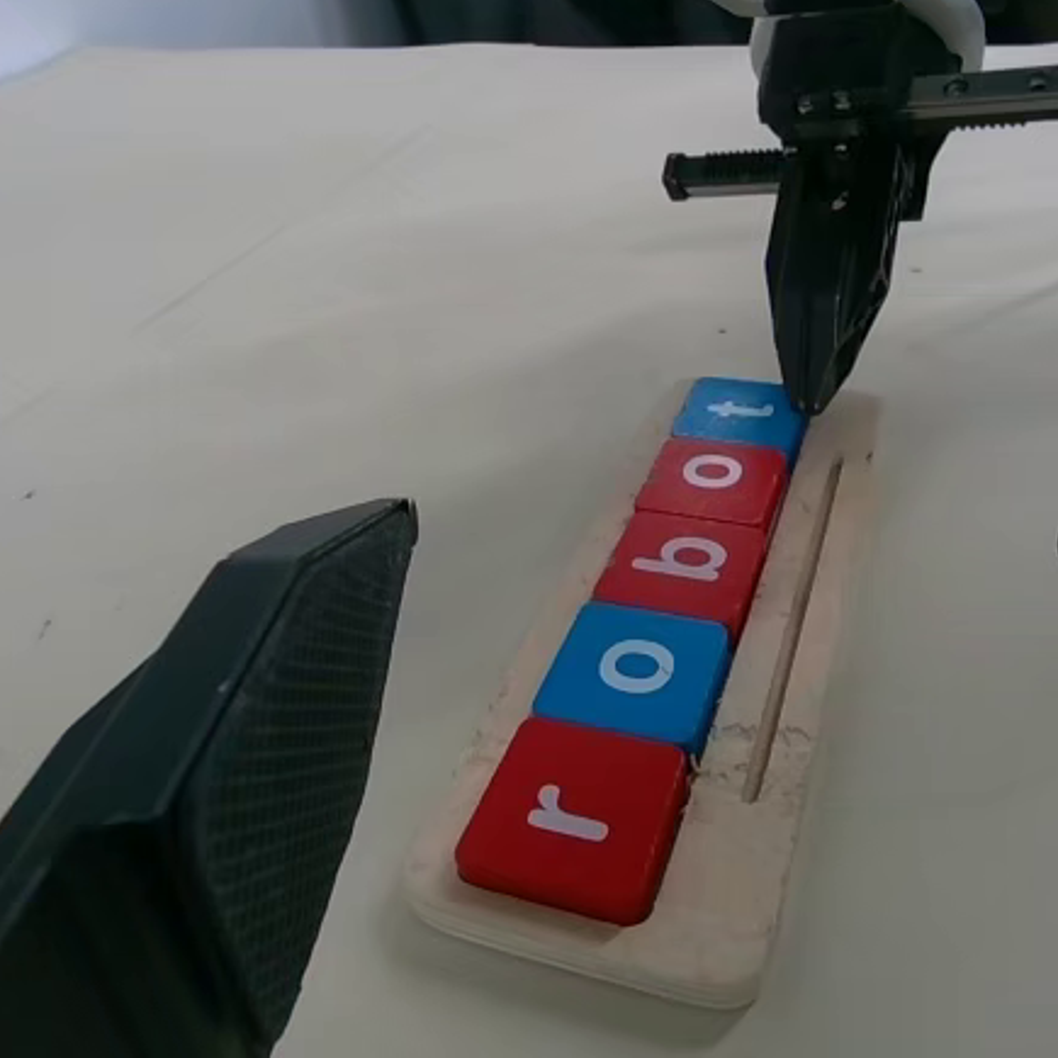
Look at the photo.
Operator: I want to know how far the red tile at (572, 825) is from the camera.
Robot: Around 5.7 in.
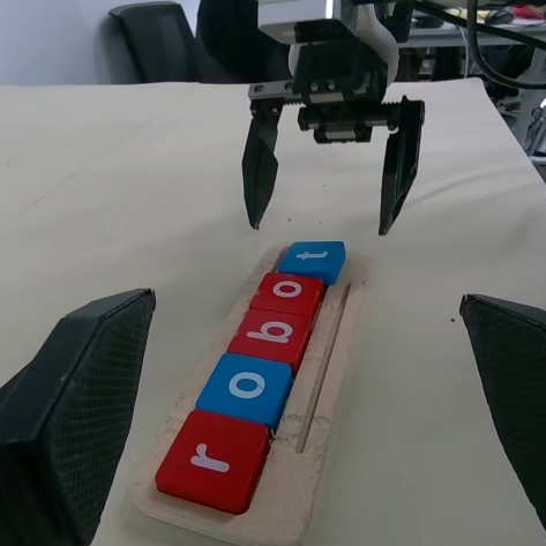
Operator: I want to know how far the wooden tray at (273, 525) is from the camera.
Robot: Around 5.1 in.
